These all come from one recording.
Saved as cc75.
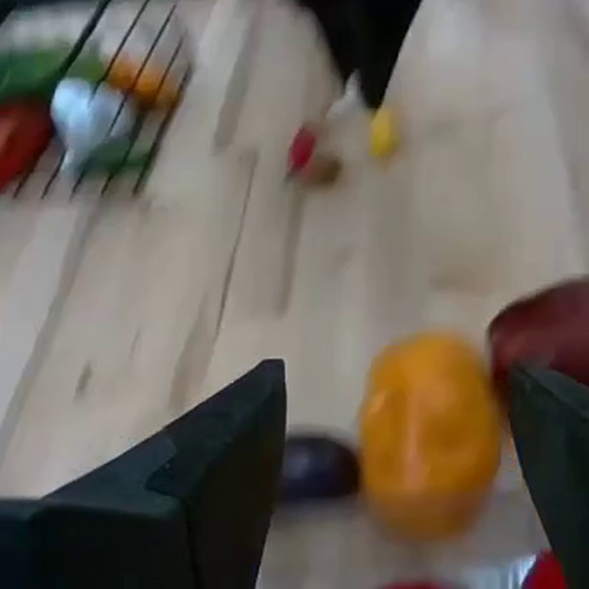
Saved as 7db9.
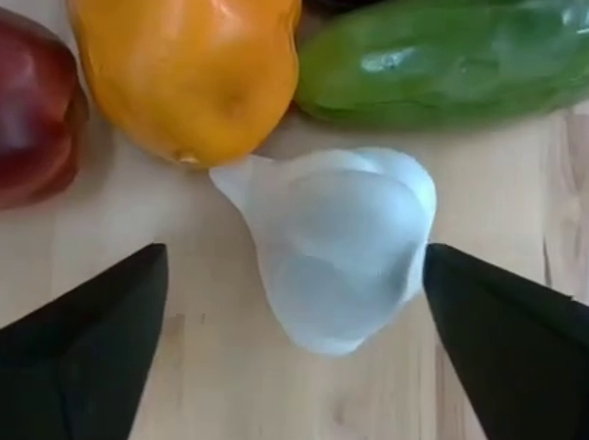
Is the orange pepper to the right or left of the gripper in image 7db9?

left

